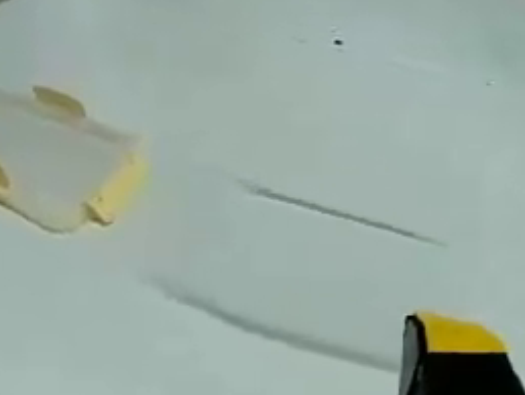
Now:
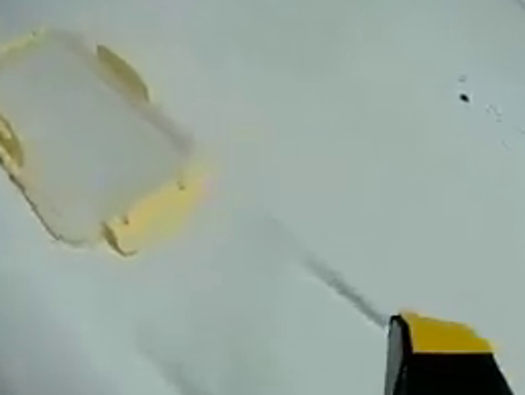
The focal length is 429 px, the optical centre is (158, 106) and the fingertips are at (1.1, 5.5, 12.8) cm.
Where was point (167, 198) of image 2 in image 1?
[125, 176]
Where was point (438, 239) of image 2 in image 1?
[354, 146]
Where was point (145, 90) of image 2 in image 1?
[82, 108]
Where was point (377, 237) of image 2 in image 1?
[301, 157]
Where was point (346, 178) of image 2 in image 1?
[261, 125]
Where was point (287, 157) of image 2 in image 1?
[208, 124]
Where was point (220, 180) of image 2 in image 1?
[163, 154]
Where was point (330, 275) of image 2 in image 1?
[273, 193]
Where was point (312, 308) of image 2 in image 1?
[266, 217]
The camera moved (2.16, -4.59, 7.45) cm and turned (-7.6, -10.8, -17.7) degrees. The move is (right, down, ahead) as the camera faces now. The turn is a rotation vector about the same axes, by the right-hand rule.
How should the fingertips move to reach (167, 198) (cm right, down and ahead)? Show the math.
Same point in image 1: (125, 176)
Lens distortion: small
With the camera's turn undone = (125, 176) rotated by (7.6, 10.8, 17.7) degrees = (194, 118)
Parallax in y = 118 - 198 = -80 px
Pixels from centre = 118 - 106 = 12 px
Depth = (focal length * move down - pixels from centre * move ahead) / parallax = (429 * (-4.59) - 12 * 7.45) / (-80) = (-1969.11 - 89.4) / (-80) = -2058.51 / (-80) = 25.7 cm
Right of the camera = (x - centre x) * depth / focal length = (167 - 158) * 25.7 / 429 = 0.5 cm
Down from the camera = (y - centre y) * depth / focal length = (198 - 106) * 25.7 / 429 = 5.5 cm
Offset = (right, down, depth) - fingertips = (0.5, 5.5, 25.7) - (1.1, 5.5, 12.8) = (-0.6, 0.0, 12.9) cm
Would closing now pinch that exact spot? no
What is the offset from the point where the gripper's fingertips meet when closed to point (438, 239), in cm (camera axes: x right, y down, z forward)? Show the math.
Same point in image 1: (354, 146)
Lens distortion: too large to triangulate
Depth: about 24.8 cm
Right of the camera: about 20.0 cm
Down from the camera: about 9.5 cm
Offset = (right, down, depth) - fingertips = (20.0, 9.5, 24.8) - (1.1, 5.5, 12.8) = (18.9, 4.0, 12.0) cm
Would closing now pinch that exact spot? no
